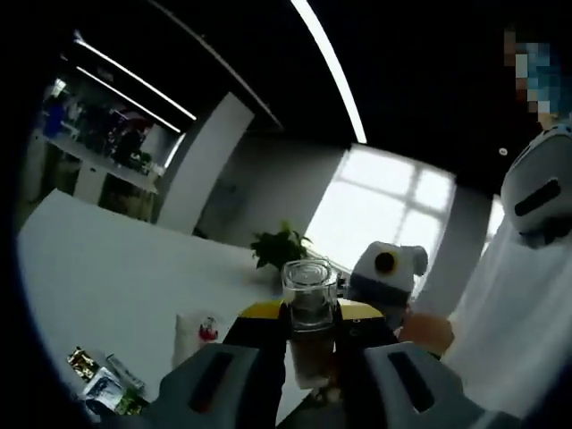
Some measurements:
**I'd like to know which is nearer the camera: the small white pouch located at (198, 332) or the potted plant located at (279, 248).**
small white pouch

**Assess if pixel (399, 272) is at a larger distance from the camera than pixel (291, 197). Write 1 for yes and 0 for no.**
0

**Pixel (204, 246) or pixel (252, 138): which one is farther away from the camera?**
pixel (252, 138)

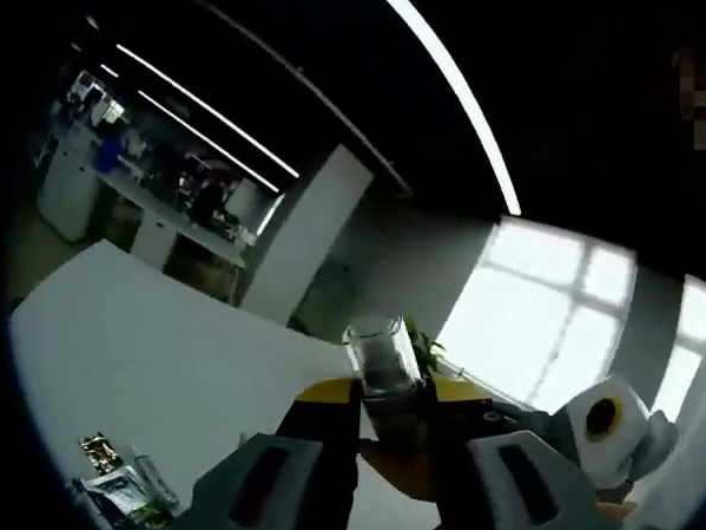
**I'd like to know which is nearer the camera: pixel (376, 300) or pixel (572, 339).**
pixel (572, 339)

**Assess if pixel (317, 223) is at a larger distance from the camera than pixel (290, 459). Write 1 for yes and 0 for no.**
1

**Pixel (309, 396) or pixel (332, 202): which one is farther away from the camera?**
pixel (332, 202)

